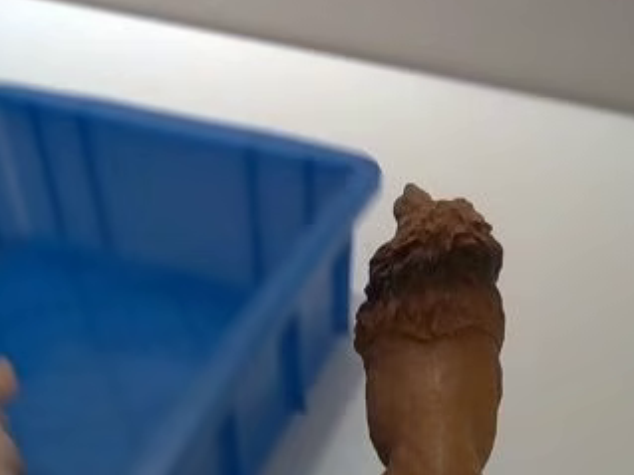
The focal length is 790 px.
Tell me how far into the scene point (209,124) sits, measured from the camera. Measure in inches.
12.6
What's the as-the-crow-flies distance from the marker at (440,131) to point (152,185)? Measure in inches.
No marker in view
